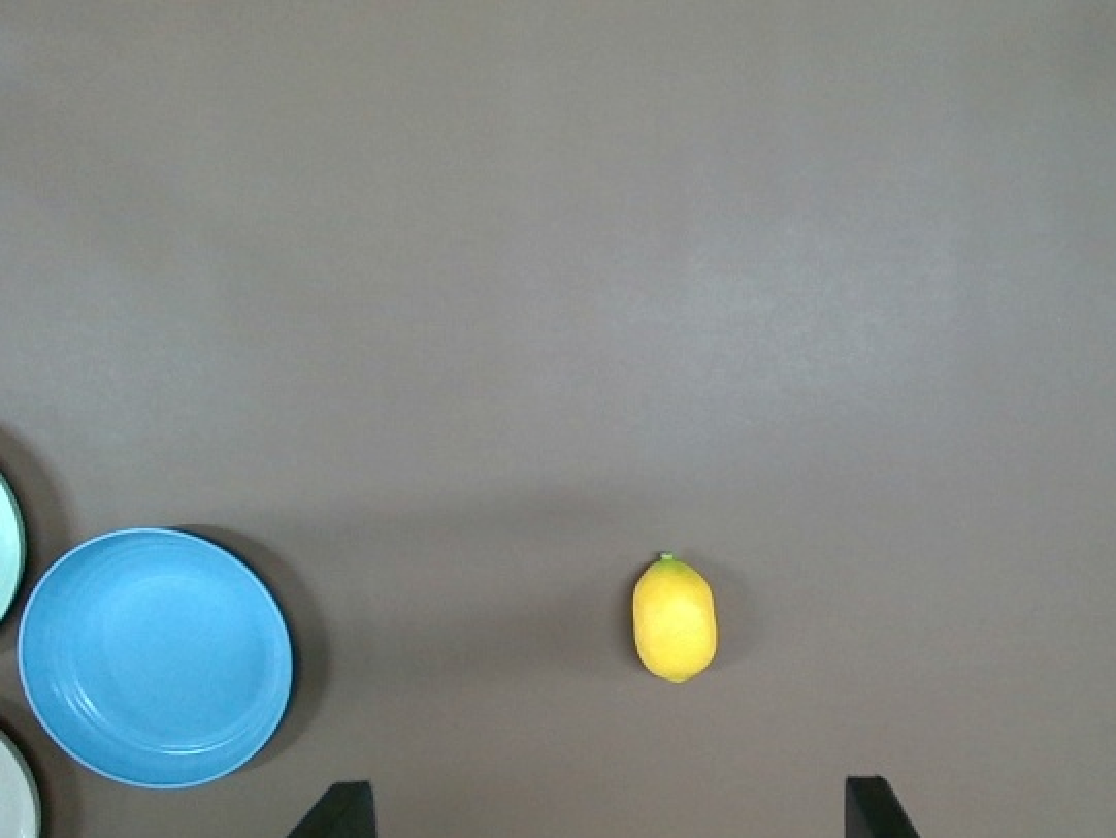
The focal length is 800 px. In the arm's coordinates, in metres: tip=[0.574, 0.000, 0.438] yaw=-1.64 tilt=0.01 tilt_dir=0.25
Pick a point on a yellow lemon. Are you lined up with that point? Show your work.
Yellow lemon: at (671, 597)
Where the gripper would land: (646, 514)
Error right in the image ≈ 0.018 m
Error up in the image ≈ -0.051 m
Image right, in the arm's axes = (cos(yaw), sin(yaw)) = (cos(-1.64), sin(-1.64)) = (-0.069, -0.998)
Image up, in the arm's axes = (-sin(yaw), cos(yaw)) = (0.998, -0.069)
Move = error right × image right + error up × image up = 0.018 × (-0.069, -0.998) + (-0.051) × (0.998, -0.069) = (-0.052, -0.014) m
Goal = tip + move = (0.574, 0.000) + (-0.052, -0.014) = (0.522, -0.014) m
Length of the move = √((-0.052)² + (-0.014)²) = 0.054 m
Lined up (within 0.02 m)? 0.054 ≥ 0.02, so no
